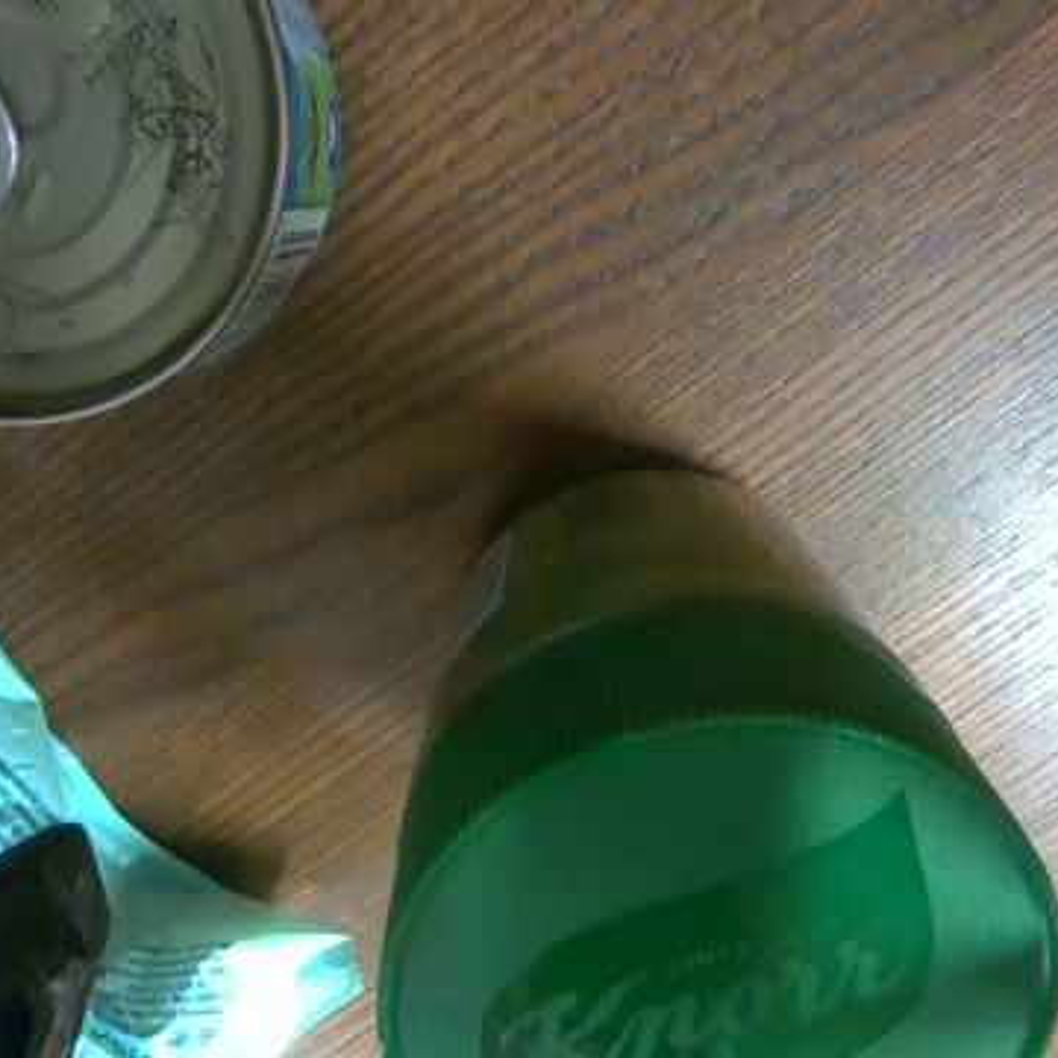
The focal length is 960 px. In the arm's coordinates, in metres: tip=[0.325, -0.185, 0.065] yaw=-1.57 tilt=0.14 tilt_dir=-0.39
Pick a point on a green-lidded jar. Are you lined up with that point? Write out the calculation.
Green-lidded jar: pixel (721, 871)
Where the gripper would land: (588, 875)
Error right in the picture ~ 0.011 m
Error up in the picture ~ 0.007 m
Picture right, in the arm's axes = (cos(yaw), sin(yaw)) = (cos(-1.57), sin(-1.57)) = (0.001, -1.000)
Picture up, in the arm's axes = (-sin(yaw), cos(yaw)) = (1.000, 0.001)
Move = error right * picture right + error up * picture up = 0.011 * (0.001, -1.000) + 0.007 * (1.000, 0.001) = (0.007, -0.011) m
Goal = tip + move = (0.325, -0.185) + (0.007, -0.011) = (0.332, -0.196) m
Distance to move = sqrt(0.007**2 + (-0.011)**2) = 0.013 m
Lined up (within 0.02 m)? 0.013 < 0.02, so yes
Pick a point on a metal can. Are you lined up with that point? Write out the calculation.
Metal can: pixel (1, 189)
Where the gripper would land: (588, 875)
Error right in the picture ~ -0.070 m
Error up in the picture ~ 0.066 m
Picture right, in the arm's axes = (cos(yaw), sin(yaw)) = (cos(-1.57), sin(-1.57)) = (0.001, -1.000)
Picture up, in the arm's axes = (-sin(yaw), cos(yaw)) = (1.000, 0.001)
Move = error right * picture right + error up * picture up = -0.070 * (0.001, -1.000) + 0.066 * (1.000, 0.001) = (0.066, 0.070) m
Goal = tip + move = (0.325, -0.185) + (0.066, 0.070) = (0.391, -0.115) m
Distance to move = sqrt(0.066**2 + 0.070**2) = 0.096 m
Lined up (within 0.02 m)? 0.096 >= 0.02, so no
